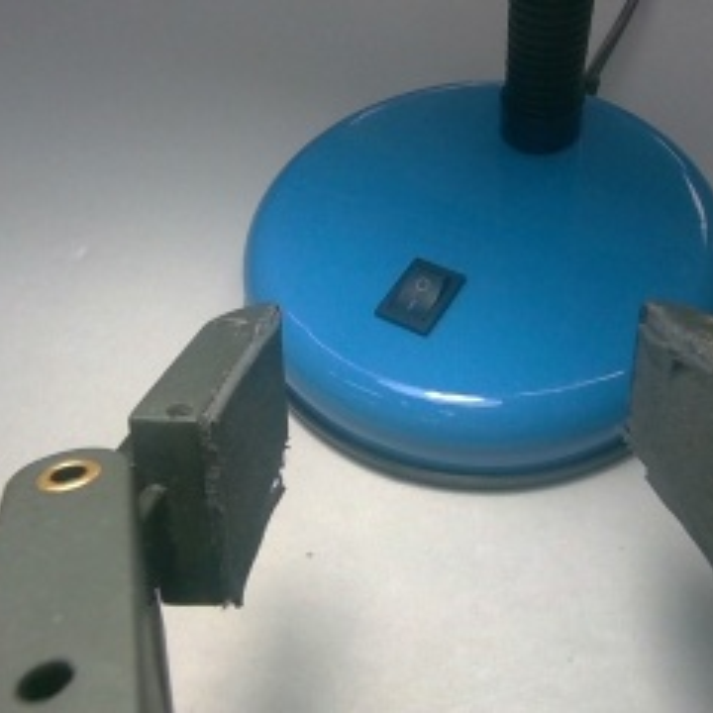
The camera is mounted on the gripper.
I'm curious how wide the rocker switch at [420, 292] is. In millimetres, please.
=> 13 millimetres
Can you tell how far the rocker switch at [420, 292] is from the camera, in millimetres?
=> 164 millimetres
